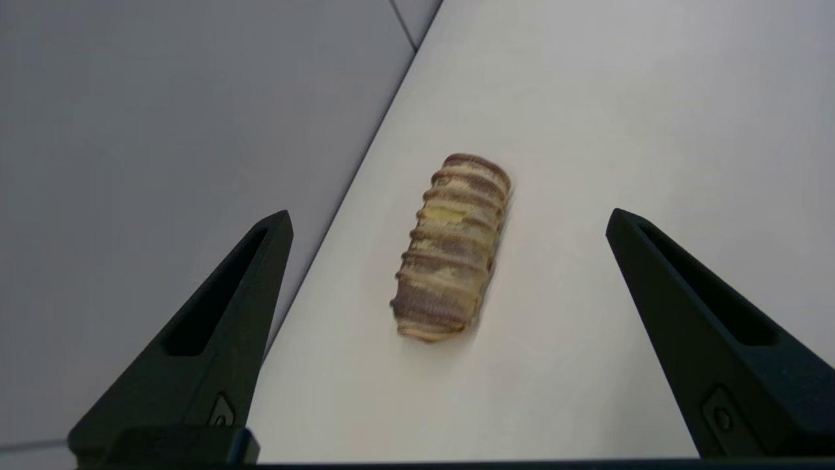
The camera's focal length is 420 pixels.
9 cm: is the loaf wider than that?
No
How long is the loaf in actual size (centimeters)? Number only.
14.6
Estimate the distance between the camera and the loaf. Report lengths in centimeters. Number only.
30.4
